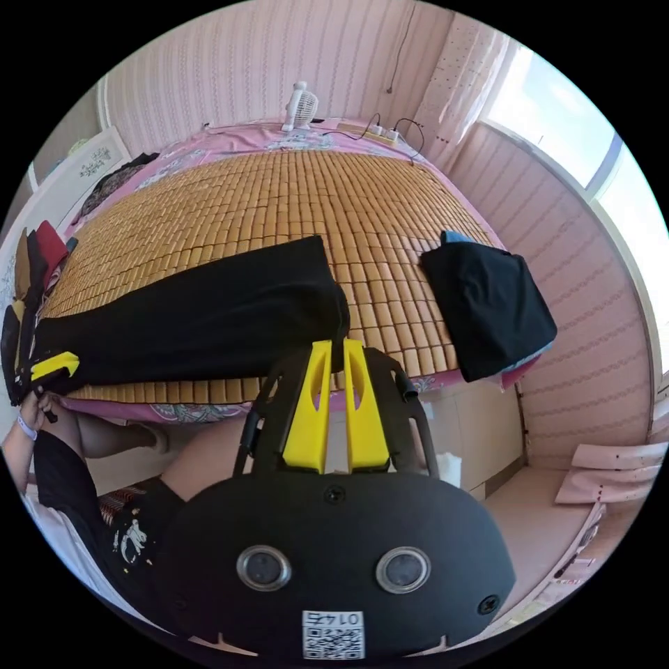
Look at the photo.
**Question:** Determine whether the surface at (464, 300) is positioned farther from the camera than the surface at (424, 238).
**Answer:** No

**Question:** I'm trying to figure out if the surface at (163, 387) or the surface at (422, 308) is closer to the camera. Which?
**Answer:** It looks like the surface at (163, 387) is nearer.

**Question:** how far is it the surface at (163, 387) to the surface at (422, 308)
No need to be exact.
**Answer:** Around 448 mm.

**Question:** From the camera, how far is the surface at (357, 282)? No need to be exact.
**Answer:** Close to 331 mm.

